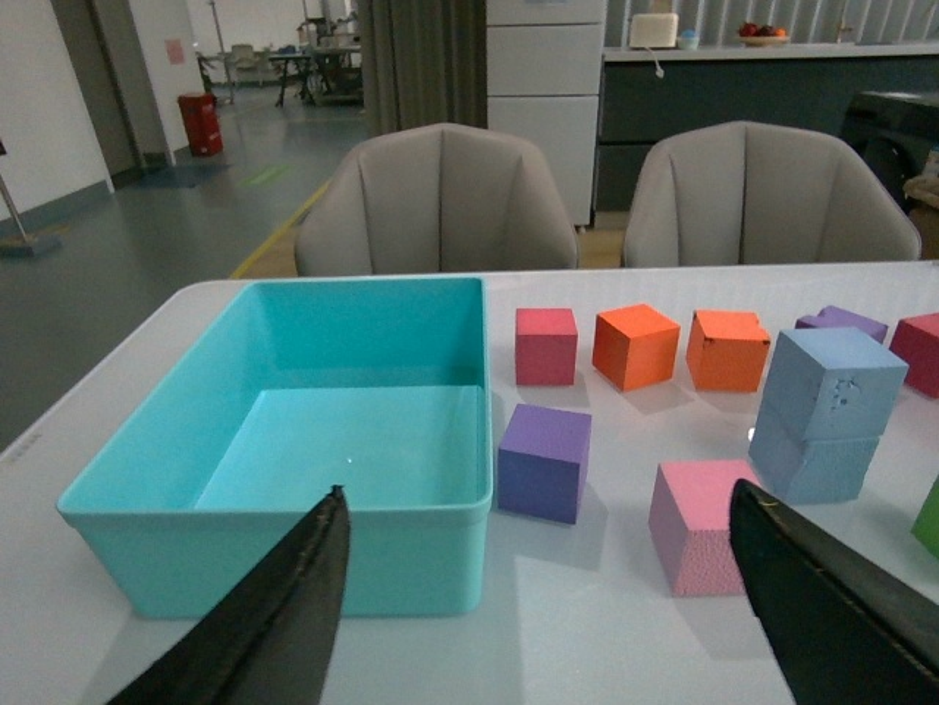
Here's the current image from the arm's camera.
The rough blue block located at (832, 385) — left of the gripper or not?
No.
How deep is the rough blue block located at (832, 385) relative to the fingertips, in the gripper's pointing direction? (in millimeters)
250 millimeters.
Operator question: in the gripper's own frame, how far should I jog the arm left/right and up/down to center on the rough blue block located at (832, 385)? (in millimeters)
234 millimeters to the right, 138 millimeters down.
